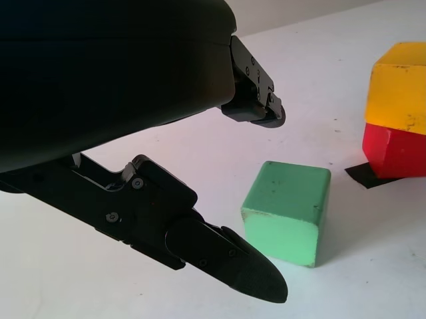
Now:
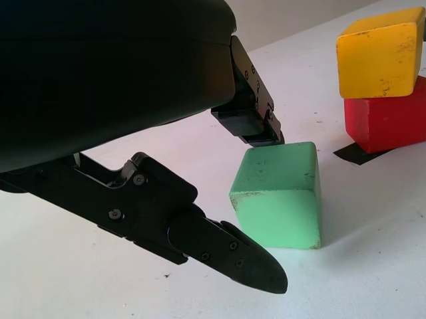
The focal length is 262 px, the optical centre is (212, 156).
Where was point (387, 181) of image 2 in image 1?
[391, 211]
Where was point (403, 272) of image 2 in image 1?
[385, 305]
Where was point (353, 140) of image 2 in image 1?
[367, 160]
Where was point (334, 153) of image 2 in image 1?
[345, 170]
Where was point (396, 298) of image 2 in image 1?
out of view
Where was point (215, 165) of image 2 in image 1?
[227, 160]
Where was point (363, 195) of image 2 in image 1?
[365, 221]
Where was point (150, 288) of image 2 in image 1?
[156, 274]
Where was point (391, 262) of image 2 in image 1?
[376, 294]
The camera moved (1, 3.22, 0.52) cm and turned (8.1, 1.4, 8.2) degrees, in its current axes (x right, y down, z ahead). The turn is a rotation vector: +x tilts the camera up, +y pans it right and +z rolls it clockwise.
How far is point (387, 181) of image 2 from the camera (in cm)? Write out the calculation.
Same point in image 1: (391, 211)
Lens distortion: small
Without the rotation = (391, 211) rotated by (-8.1, -1.4, -8.2) degrees = (396, 223)
Parallax in y = 223 − 181 = 42 px
Pixels from centre = 223 − 156 = 67 px
Depth = (focal length × move down − pixels from centre × move ahead) / parallax = (262 × 3.22 − 67 × 0.52) / 42 = (843.64 − 34.84) / 42 = 808.8 / 42 = 19.3 cm
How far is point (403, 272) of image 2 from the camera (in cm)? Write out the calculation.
Same point in image 1: (385, 305)
Lens distortion: small
Without the rotation = (385, 305) rotated by (-8.1, -1.4, -8.2) degrees = (414, 326)
Parallax in y = 326 − 272 = 54 px
Pixels from centre = 326 − 156 = 170 px
Depth = (focal length × move down − pixels from centre × move ahead) / parallax = (262 × 3.22 − 170 × 0.52) / 54 = (843.64 − 88.4) / 54 = 755.24 / 54 = 14.0 cm
